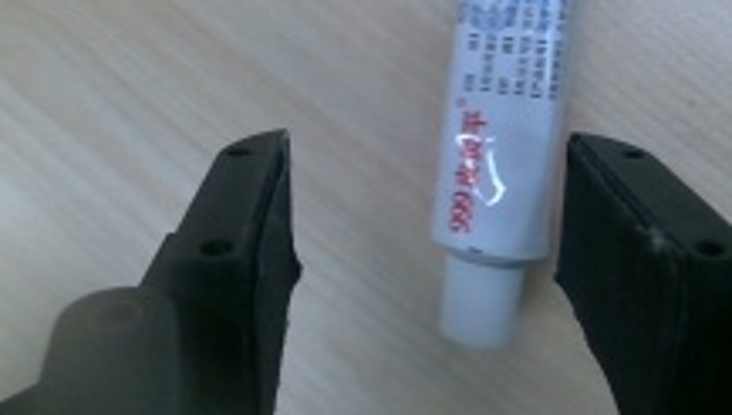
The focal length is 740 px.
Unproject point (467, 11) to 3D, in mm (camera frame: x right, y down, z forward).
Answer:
(19, -37, 134)

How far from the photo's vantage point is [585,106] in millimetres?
140

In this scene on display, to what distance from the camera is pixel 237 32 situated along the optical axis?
152mm

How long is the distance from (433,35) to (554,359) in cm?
7.0

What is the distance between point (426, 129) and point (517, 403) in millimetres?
60

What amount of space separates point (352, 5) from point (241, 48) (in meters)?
0.026

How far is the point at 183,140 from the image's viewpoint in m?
0.160

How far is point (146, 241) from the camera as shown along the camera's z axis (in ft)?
0.549

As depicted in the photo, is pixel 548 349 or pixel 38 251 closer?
pixel 548 349

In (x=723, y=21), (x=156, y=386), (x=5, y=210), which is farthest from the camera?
(x=5, y=210)

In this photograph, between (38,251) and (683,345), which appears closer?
(683,345)

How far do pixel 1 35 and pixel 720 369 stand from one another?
0.523ft

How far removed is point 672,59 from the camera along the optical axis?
135 mm

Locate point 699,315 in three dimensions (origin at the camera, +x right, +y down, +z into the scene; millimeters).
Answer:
(32, 10, 72)

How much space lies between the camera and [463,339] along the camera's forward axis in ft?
0.489

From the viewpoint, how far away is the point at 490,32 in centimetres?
13.3

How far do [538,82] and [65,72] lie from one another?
104 millimetres

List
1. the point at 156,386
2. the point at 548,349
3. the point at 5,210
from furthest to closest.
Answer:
1. the point at 5,210
2. the point at 548,349
3. the point at 156,386

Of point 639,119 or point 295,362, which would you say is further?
point 295,362

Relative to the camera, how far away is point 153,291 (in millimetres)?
73

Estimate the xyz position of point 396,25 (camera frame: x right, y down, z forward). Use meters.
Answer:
(0.006, -0.037, 0.145)

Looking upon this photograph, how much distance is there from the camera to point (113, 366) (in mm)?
64
